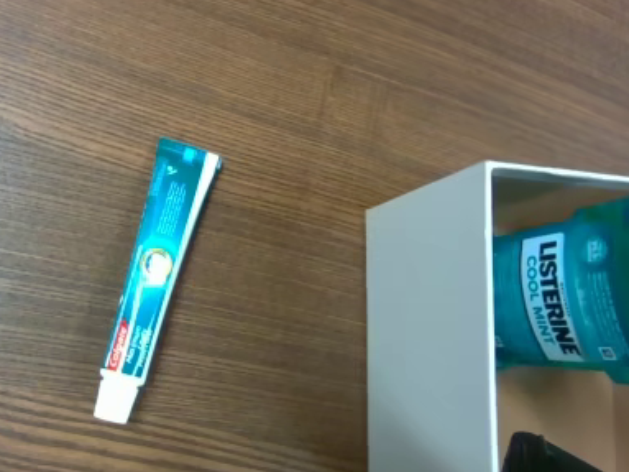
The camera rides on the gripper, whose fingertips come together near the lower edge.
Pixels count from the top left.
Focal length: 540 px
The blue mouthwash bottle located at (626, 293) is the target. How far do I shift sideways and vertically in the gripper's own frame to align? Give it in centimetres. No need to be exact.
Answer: 14cm to the right, 2cm down
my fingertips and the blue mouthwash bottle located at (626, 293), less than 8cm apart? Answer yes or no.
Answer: no
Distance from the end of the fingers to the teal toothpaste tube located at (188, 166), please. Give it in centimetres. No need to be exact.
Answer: 20cm
